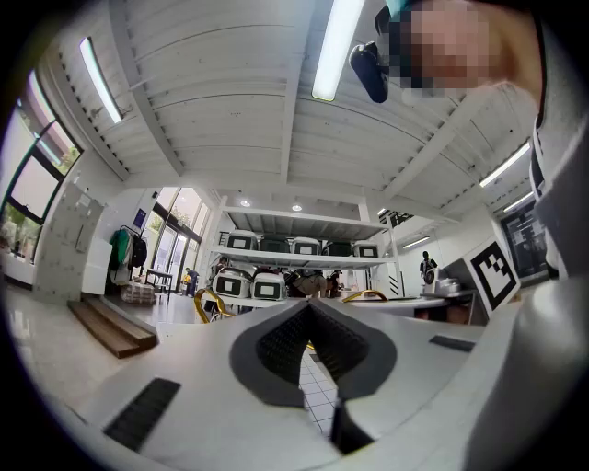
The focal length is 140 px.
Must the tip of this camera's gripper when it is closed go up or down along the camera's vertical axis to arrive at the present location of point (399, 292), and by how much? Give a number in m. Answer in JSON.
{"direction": "down", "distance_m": 0.605}

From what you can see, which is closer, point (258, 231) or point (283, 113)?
point (283, 113)

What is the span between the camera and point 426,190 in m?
2.257

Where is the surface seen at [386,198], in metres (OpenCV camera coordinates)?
(1.658, -0.687, 2.422)

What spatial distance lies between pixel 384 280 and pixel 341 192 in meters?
1.527

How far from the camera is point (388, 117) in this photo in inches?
45.35

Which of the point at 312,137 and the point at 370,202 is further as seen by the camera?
the point at 370,202

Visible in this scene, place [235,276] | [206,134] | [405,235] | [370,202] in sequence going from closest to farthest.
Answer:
[235,276], [206,134], [370,202], [405,235]

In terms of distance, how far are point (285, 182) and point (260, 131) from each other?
0.838 metres

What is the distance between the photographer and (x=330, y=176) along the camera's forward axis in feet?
7.155

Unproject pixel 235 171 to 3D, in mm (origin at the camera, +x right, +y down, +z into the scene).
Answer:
(-1114, -1035, 2076)

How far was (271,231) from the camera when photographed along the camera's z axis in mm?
1829

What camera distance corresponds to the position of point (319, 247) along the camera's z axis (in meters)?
1.466

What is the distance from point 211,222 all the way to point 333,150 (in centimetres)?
552.8

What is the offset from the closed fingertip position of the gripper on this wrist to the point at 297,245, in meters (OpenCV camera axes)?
(-0.051, 0.070, 1.329)

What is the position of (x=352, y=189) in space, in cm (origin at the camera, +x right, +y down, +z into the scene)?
(90.7, -77.4, 232.8)

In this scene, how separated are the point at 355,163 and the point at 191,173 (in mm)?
2713

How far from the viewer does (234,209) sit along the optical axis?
1284mm

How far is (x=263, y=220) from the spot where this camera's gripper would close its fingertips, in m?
1.508

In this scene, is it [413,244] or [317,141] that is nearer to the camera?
[317,141]

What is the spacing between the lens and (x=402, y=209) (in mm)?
2466

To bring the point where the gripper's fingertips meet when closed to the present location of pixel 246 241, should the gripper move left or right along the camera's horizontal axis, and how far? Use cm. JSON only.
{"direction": "left", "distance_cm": 55.2}

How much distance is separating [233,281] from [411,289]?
633.5cm

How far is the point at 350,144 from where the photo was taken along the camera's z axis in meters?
1.596

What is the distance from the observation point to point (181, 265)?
3.728m

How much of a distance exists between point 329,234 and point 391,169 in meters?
1.494

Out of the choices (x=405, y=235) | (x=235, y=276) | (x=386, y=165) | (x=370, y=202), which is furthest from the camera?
(x=405, y=235)
